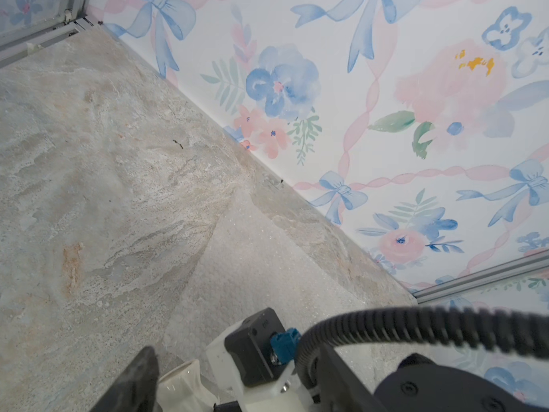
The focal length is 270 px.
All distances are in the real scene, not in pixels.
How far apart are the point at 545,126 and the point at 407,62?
312 mm

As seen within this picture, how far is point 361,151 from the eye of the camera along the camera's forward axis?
0.655m

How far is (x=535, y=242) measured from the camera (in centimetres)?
80.6

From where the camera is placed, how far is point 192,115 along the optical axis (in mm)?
534

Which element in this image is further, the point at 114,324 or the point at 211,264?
the point at 211,264

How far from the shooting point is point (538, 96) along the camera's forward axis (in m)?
0.572

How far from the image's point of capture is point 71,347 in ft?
0.763

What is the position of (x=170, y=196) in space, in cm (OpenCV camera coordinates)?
(-16.4, -1.3, 40.1)

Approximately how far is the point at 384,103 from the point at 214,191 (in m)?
0.389

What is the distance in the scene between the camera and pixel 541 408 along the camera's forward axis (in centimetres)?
11.0

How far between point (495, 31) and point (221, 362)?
0.643 metres

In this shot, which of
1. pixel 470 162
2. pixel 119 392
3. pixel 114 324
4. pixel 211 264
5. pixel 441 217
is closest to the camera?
pixel 119 392

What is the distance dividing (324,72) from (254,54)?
0.473 ft

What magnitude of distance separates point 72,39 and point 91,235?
332mm

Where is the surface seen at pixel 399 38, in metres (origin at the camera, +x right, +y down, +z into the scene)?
(0.219, -0.279, 0.511)

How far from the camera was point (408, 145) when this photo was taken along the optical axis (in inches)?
25.30

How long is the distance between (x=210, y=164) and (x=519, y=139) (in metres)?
0.637

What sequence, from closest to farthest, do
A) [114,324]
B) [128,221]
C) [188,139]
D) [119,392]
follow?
[119,392], [114,324], [128,221], [188,139]

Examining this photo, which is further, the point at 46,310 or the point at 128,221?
the point at 128,221

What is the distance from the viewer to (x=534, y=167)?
66.7cm

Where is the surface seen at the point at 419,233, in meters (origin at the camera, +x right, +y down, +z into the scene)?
(0.397, 0.072, 0.810)

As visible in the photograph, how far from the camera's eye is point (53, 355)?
0.220 meters

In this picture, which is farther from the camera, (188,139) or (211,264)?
(188,139)
